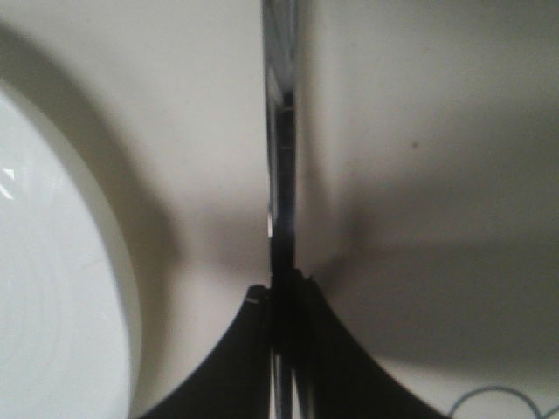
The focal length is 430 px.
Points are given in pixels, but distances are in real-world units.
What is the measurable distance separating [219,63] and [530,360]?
11.8 centimetres

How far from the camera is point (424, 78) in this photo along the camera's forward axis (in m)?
0.11

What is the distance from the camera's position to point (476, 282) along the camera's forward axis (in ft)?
0.38

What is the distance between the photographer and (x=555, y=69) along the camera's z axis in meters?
0.10

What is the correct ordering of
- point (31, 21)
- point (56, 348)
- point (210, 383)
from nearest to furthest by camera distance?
point (210, 383), point (31, 21), point (56, 348)

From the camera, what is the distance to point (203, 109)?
0.12m

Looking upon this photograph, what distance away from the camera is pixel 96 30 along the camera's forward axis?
0.13 metres

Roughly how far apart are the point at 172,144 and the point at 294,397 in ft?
0.26

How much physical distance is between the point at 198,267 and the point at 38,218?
2.18 inches

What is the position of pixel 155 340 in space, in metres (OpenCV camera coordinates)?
(-0.041, 0.048, 0.147)

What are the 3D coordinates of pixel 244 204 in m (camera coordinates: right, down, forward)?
(-0.010, 0.002, 0.129)

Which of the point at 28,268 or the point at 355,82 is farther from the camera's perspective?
the point at 28,268

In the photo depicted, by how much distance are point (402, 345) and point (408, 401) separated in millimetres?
65

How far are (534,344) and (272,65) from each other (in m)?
0.10

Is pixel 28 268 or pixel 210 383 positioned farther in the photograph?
pixel 28 268

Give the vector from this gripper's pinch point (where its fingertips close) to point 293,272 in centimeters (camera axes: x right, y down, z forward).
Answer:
(0.2, -1.0, 1.0)

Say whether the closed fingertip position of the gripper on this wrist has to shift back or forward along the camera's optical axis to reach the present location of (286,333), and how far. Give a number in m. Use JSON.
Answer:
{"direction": "back", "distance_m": 0.018}

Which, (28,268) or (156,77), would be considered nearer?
(156,77)

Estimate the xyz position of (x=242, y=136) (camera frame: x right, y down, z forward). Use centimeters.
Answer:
(-1.0, -1.8, 12.4)

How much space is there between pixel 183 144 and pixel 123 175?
0.075 ft

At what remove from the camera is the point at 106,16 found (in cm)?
12.5

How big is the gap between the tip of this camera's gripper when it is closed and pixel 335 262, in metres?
0.02

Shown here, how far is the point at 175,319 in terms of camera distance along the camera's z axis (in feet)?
0.47

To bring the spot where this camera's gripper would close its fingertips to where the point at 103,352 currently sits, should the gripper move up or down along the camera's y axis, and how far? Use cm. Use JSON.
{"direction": "down", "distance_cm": 1.9}

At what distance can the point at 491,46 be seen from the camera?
10.4cm

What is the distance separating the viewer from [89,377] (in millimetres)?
150

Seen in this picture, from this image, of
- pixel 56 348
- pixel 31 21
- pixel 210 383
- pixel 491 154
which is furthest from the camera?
pixel 56 348
